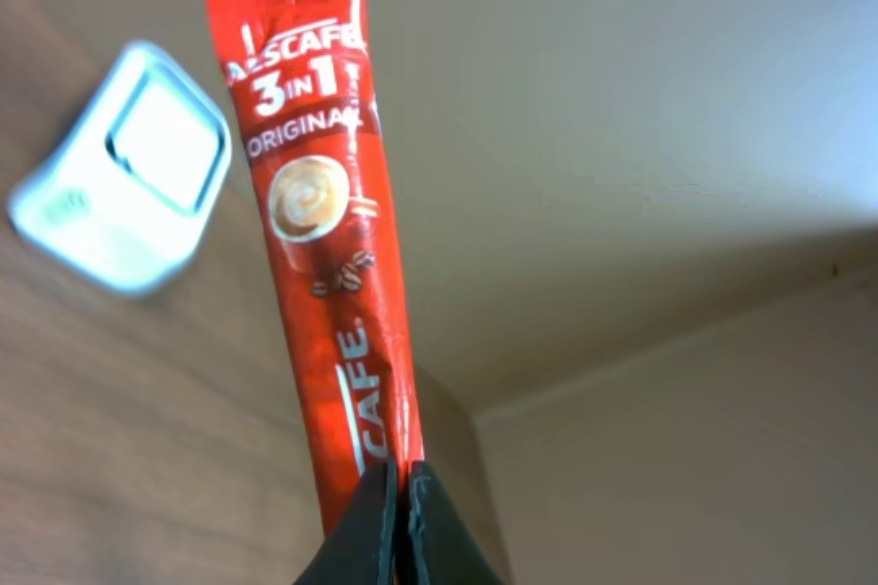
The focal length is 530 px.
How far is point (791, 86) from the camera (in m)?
0.536
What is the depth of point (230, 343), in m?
0.426
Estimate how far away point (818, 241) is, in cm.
74.8
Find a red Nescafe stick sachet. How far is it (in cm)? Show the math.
Location: (291, 43)
Endpoints: (270, 265), (396, 240)
Apparent size = √((396 − 270)² + (265 − 240)²) = 128 px
Physical size ≈ 2.1 cm
Depth = focal length × physical size ÷ apparent size = 530 × 2.1 ÷ 128 = 8.7 cm
